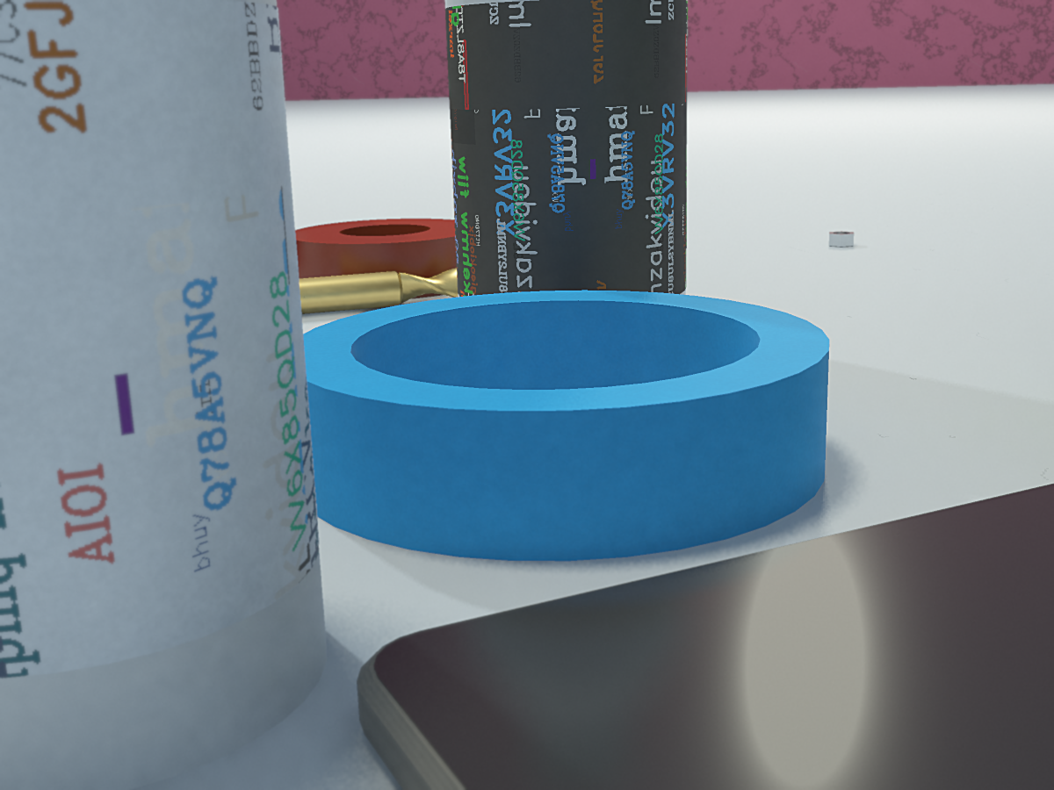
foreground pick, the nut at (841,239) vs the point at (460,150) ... the point at (460,150)
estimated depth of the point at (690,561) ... 18.8 cm
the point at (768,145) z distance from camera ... 107.9 cm
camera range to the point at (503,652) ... 14.2 cm
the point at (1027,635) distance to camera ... 14.2 cm
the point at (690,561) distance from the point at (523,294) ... 10.4 cm
